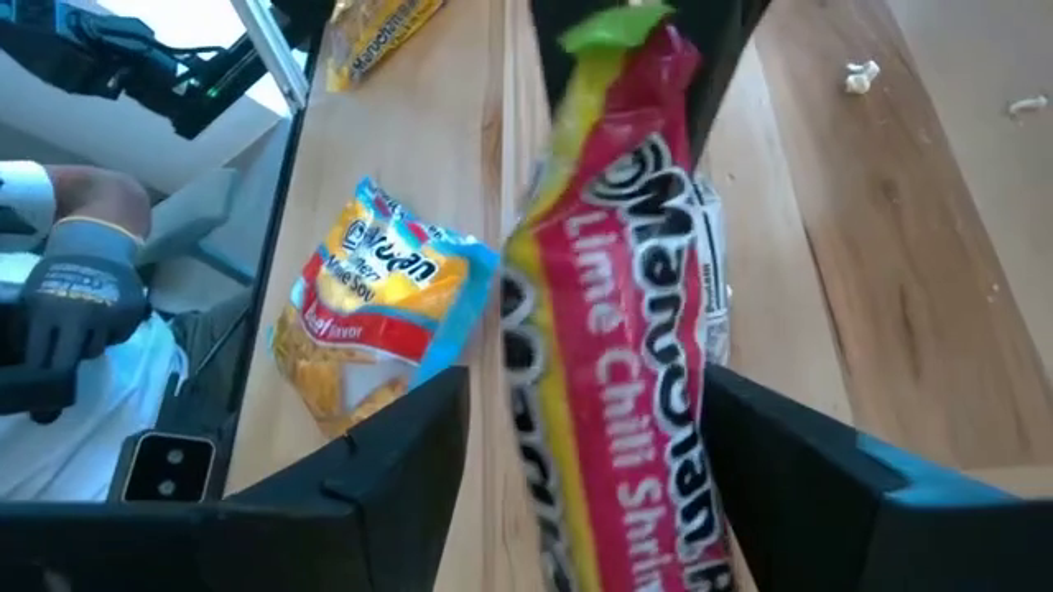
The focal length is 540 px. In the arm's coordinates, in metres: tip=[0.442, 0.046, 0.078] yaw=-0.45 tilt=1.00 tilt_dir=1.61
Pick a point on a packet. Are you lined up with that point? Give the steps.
Packet: at (634, 329)
Going straight down, the gripper lands at: (726, 454)
Gap right in the image: about 0.021 m (measured in the arm's xy plane; from this camera angle, the point appears left of the landing spot)
Gap up in the image: about 0.000 m
Image right, in the arm's axes = (cos(yaw), sin(yaw)) = (cos(-0.45), sin(-0.45)) = (0.900, -0.435)
Image up, in the arm's axes = (-sin(yaw), cos(yaw)) = (0.435, 0.900)
Move = gap right * image right + gap up * image up = 0.021 * (0.900, -0.435) + 0.000 * (0.435, 0.900) = (0.019, -0.009) m
Goal = tip + move = (0.442, 0.046) + (0.019, -0.009) = (0.461, 0.037) m
Distance to move = sqrt(0.019^2 + (-0.009)^2) = 0.021 m
Lined up (within 0.02 m)? 0.021 >= 0.02, so no
